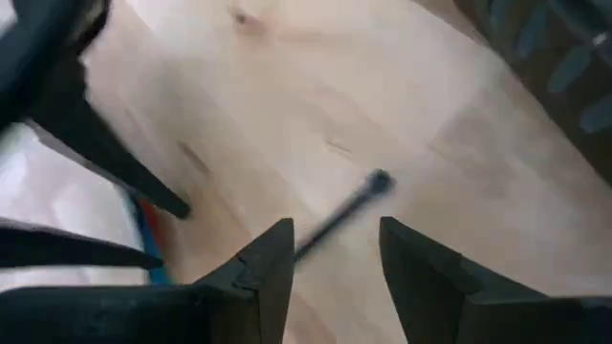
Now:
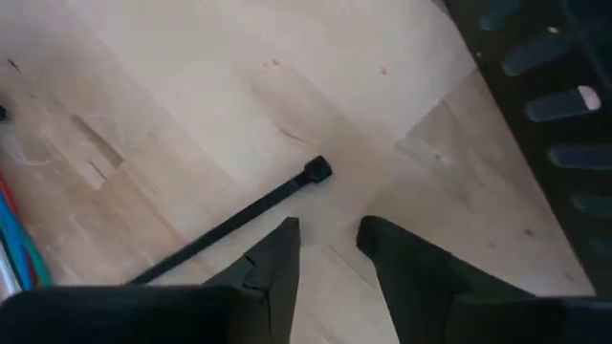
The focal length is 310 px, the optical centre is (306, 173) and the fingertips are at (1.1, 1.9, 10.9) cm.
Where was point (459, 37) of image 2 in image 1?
[486, 47]
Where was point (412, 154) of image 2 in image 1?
[443, 153]
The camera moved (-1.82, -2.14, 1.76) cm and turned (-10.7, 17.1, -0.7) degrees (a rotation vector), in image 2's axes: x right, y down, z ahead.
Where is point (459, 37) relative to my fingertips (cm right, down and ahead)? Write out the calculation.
In image 1: (486, 47)
Lens distortion: small
With the camera's turn undone = (486, 47) rotated by (10.7, -17.1, 0.7) degrees = (390, -5)
Shift in x = 390 - 459 = -69 px
Pixels from centre = 390 - 306 = 84 px
Depth = (focal length * move right - pixels from centre * move ahead) / shift = (310 * (-1.82) - 84 * 1.76) / (-69) = (-564.2 - 147.84) / (-69) = -712.04 / (-69) = 10.3 cm
Right of the camera = (x - centre x) * depth / focal length = (459 - 306) * 10.3 / 310 = 5.1 cm
Down from the camera = (y - centre y) * depth / focal length = (37 - 173) * 10.3 / 310 = -4.5 cm
Offset = (right, down, depth) - fingertips = (5.1, -4.5, 10.3) - (1.1, 1.9, 10.9) = (4.0, -6.4, -0.6) cm
Between the fingers? no
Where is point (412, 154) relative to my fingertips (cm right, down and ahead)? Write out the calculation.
In image 1: (443, 153)
Lens distortion: small
With the camera's turn undone = (443, 153) rotated by (10.7, -17.1, 0.7) degrees = (345, 98)
Shift in x = 345 - 412 = -67 px
Pixels from centre = 345 - 306 = 39 px
Depth = (focal length * move right - pixels from centre * move ahead) / shift = (310 * (-1.82) - 39 * 1.76) / (-67) = (-564.2 - 68.64) / (-67) = -632.84 / (-67) = 9.4 cm
Right of the camera = (x - centre x) * depth / focal length = (412 - 306) * 9.4 / 310 = 3.2 cm
Down from the camera = (y - centre y) * depth / focal length = (154 - 173) * 9.4 / 310 = -0.6 cm
Offset = (right, down, depth) - fingertips = (3.2, -0.6, 9.4) - (1.1, 1.9, 10.9) = (2.1, -2.5, -1.5) cm
Between the fingers? no
